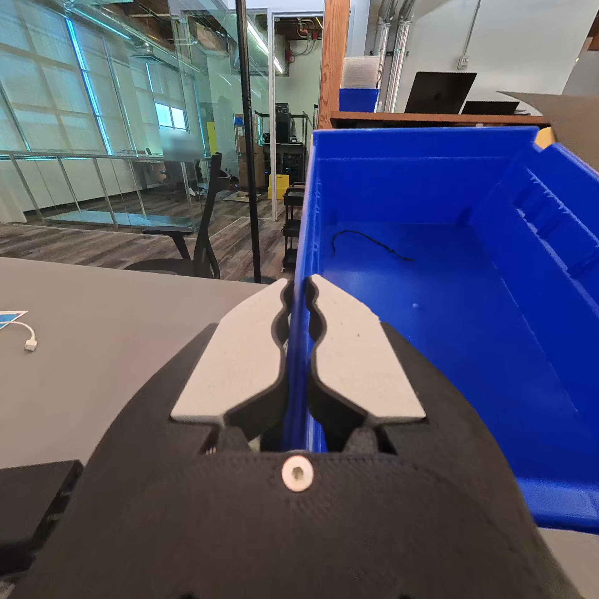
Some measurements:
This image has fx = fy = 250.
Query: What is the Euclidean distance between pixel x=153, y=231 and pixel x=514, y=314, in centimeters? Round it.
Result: 148 cm
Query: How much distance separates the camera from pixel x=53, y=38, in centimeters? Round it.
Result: 401 cm
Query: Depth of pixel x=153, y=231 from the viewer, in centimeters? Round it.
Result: 130 cm
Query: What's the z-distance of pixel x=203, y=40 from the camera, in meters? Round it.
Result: 3.89 m
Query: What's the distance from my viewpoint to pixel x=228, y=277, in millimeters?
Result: 2262 mm
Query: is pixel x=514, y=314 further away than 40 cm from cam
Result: No
